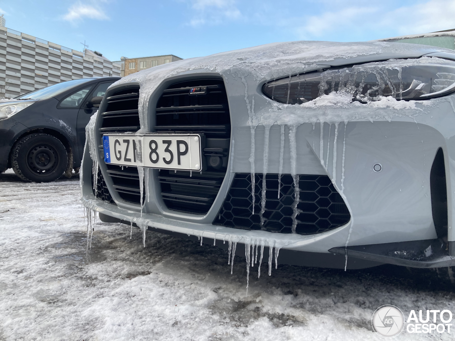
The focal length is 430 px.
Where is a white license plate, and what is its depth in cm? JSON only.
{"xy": [154, 151], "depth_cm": 143.5}
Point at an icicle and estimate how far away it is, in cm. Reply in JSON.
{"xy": [252, 138], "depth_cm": 129.7}
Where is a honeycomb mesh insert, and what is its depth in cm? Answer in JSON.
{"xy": [281, 210], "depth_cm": 131.7}
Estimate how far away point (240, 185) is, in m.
1.35
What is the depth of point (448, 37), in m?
2.04
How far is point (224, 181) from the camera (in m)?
1.35
